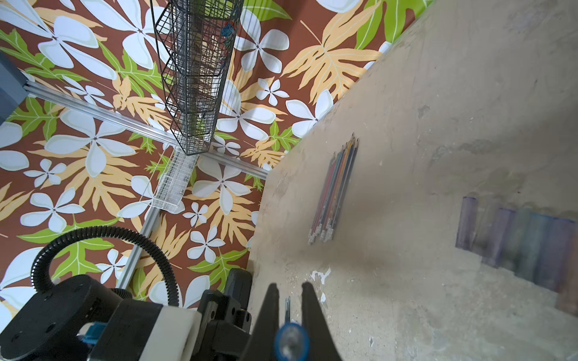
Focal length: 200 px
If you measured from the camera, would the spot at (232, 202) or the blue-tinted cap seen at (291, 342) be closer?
the blue-tinted cap seen at (291, 342)
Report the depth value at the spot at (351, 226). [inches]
~13.4 in
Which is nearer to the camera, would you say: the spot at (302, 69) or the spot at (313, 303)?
the spot at (313, 303)
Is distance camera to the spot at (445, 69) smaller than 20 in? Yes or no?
yes
